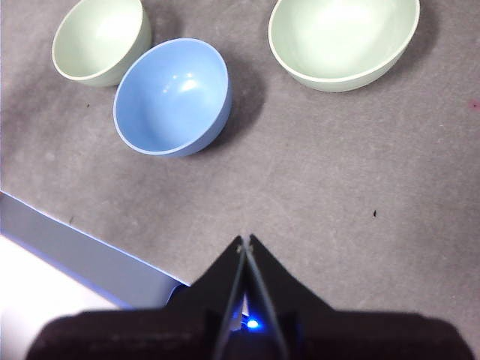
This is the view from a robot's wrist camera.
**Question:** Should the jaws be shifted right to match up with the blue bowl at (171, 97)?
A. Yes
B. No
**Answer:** B

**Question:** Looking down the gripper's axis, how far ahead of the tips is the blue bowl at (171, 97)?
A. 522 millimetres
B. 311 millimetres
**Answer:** B

